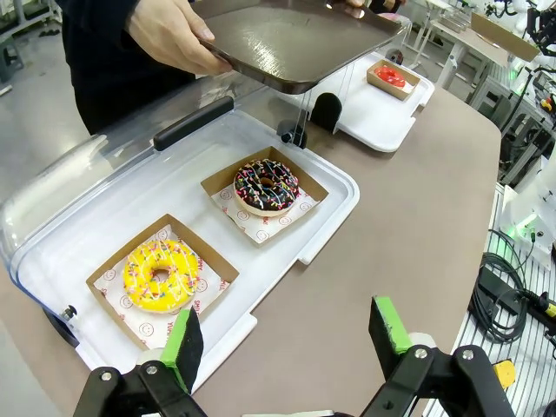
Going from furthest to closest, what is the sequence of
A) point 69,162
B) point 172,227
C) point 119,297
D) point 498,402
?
point 172,227, point 119,297, point 69,162, point 498,402

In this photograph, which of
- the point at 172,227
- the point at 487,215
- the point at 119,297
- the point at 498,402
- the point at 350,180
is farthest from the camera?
the point at 487,215

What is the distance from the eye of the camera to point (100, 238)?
1.286 feet

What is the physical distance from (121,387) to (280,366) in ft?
0.96

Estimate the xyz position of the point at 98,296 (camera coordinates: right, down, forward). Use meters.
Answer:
(-0.210, 0.099, 0.321)

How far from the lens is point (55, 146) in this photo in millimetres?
1662

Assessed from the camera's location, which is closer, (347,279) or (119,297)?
(119,297)

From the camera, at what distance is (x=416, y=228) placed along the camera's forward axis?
1.634 ft

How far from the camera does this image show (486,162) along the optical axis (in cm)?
66.7

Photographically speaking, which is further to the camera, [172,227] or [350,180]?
[350,180]

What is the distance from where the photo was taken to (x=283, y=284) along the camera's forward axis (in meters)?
0.41

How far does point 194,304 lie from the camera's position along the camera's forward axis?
14.12 inches

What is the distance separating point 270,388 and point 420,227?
356 mm

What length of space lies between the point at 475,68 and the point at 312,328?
172.21 inches

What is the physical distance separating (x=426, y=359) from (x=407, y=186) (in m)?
0.52

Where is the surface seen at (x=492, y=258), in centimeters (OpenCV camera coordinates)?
(54.6, 11.5, 66.4)

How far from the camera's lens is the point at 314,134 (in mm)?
595

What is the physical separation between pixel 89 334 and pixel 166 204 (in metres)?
0.21

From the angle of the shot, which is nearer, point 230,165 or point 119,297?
point 119,297

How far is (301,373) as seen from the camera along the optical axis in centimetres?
34.0

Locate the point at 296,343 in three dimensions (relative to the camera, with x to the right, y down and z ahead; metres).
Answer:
(0.024, 0.159, 0.362)

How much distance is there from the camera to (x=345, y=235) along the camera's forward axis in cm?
46.6

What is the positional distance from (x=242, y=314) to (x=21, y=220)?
10.32 inches
